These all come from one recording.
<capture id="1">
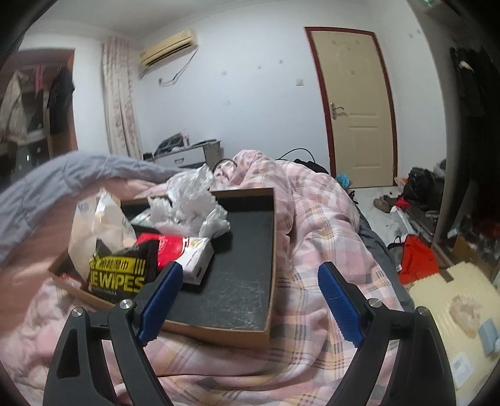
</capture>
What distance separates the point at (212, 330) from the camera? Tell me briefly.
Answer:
Somewhere near 10.9 centimetres.
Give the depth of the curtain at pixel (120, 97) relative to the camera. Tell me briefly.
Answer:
140.3 centimetres from the camera.
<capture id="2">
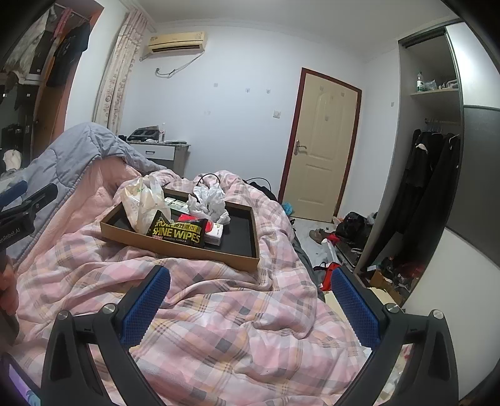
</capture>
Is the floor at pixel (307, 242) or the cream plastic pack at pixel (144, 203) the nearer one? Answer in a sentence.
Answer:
It looks like the cream plastic pack is nearer.
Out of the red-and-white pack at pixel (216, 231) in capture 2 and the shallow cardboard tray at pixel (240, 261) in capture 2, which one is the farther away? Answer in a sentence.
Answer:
It's the red-and-white pack.
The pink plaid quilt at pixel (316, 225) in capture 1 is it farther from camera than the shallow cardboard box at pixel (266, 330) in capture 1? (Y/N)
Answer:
Y
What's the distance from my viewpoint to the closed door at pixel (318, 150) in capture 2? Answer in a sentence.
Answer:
It's roughly 217.7 centimetres from the lens.
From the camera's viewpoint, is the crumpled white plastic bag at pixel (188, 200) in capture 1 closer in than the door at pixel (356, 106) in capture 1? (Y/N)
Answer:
Y
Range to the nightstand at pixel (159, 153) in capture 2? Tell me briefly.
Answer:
Somewhere near 176.4 centimetres.
